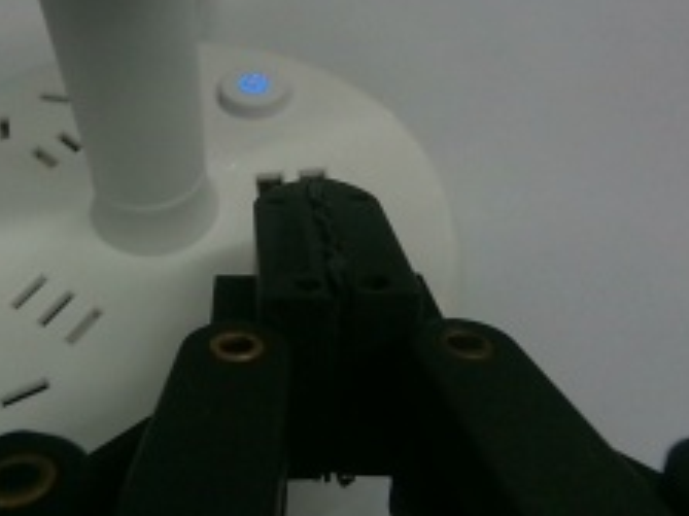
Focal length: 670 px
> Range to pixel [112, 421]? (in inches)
about 3.8 inches
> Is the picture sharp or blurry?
It is somewhat blurry and grainy, with soft edges throughout.
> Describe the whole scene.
A dark gripper with its jaws closed reaches in from the bottom of the picture over a round white base with small slots in it. A white post rises from the base, and near it is a raised round button with a glowing blue mark. The base rests on a plain, pale grey surface.
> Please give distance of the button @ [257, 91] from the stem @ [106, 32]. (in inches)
about 2.4 inches
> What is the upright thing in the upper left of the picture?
It is a smooth white post that flares out where it meets the base below it.
